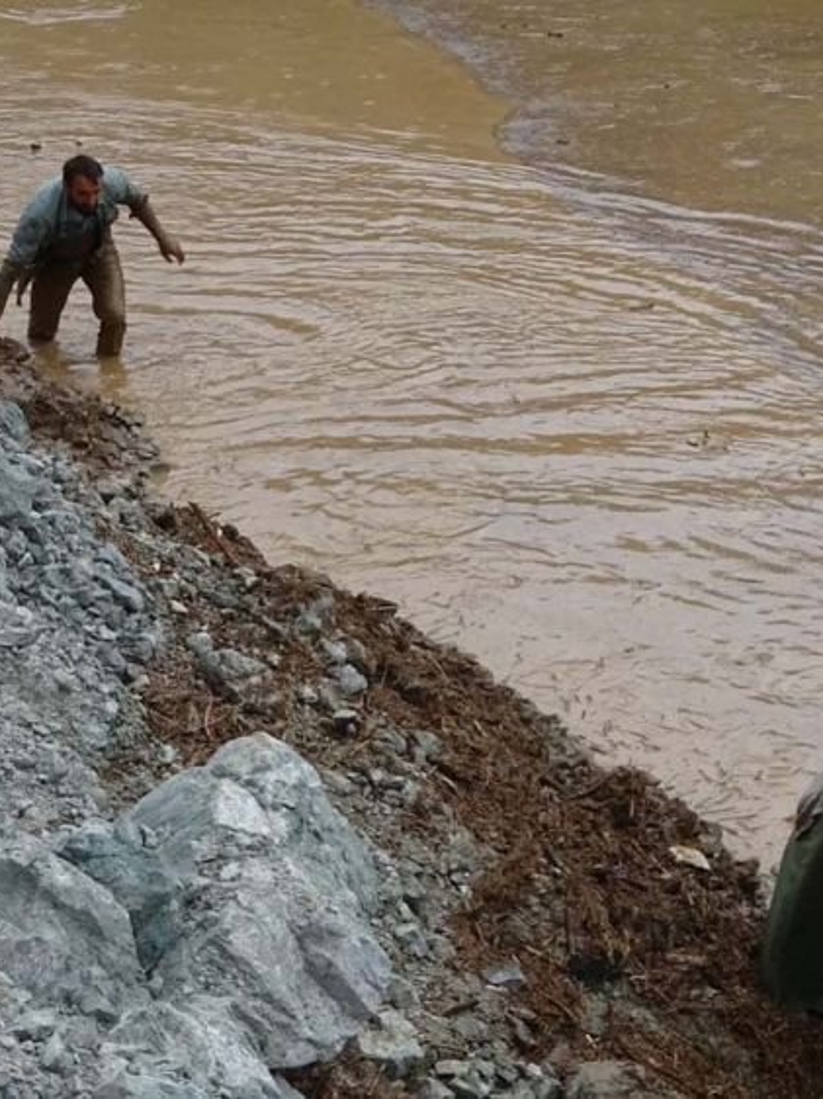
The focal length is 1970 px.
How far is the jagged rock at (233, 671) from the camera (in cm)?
621.9
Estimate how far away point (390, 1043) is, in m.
4.570
